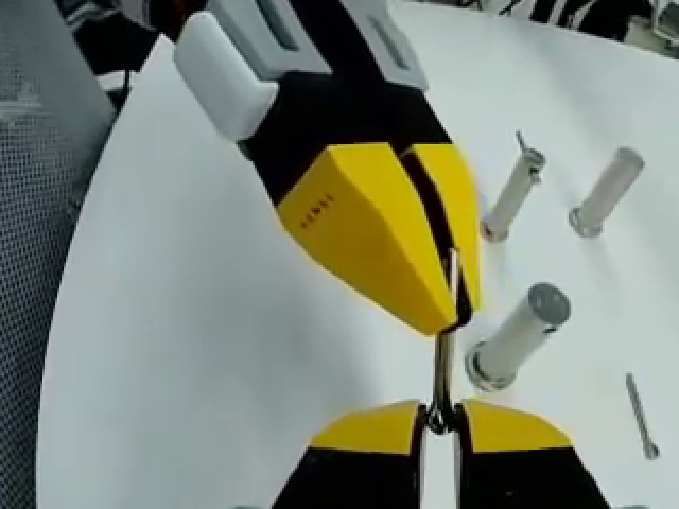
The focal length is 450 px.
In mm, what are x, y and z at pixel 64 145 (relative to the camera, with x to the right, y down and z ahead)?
(-186, -65, 252)

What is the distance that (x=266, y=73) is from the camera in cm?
9.6

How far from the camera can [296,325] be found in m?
0.217

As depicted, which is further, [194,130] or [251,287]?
[194,130]

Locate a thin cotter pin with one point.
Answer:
(446,359)

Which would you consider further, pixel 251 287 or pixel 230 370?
pixel 251 287

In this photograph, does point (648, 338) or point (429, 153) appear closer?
point (429, 153)

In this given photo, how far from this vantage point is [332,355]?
210 millimetres

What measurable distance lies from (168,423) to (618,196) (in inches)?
11.09

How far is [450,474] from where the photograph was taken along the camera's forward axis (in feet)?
0.587

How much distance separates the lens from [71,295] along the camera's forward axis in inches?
8.23

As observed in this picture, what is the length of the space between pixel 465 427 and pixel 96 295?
194 millimetres

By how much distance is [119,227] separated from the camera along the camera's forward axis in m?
0.238

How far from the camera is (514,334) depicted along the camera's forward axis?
17.3 cm

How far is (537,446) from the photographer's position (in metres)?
0.080

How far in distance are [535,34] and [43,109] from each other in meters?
0.519

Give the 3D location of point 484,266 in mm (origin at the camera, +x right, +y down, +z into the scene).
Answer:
(83, 8, 249)

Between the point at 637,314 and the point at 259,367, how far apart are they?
0.224m
